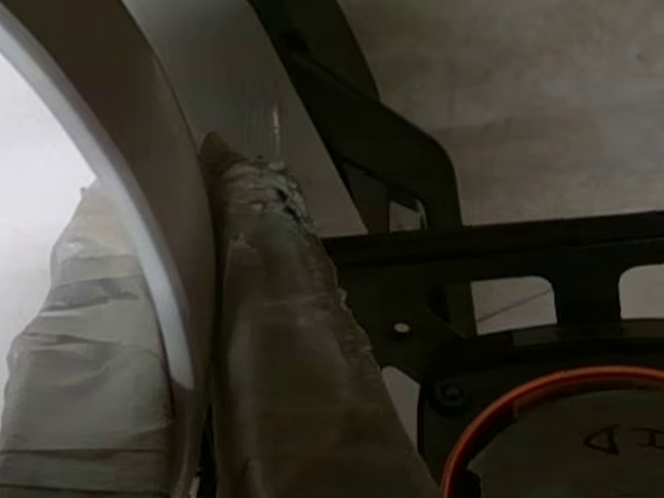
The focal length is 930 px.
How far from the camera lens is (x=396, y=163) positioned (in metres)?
0.480

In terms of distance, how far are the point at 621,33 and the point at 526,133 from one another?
3.54 inches

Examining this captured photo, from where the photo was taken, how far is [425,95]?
698 mm

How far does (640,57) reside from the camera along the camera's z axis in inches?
26.89

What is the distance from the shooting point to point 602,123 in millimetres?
711

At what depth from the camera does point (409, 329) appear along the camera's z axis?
0.290 meters

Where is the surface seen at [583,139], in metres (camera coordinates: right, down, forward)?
(0.172, -0.078, 0.718)

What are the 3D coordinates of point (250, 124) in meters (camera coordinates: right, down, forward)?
(-0.041, -0.060, 0.454)

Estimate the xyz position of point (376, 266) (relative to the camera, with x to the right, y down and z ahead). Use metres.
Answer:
(0.011, 0.005, 0.287)

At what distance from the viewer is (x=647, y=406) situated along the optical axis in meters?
0.259

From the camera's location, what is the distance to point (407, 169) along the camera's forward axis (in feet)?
1.583

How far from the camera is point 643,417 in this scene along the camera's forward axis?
0.834 feet

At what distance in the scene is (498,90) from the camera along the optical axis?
69.8 cm

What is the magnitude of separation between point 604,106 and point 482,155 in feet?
0.280
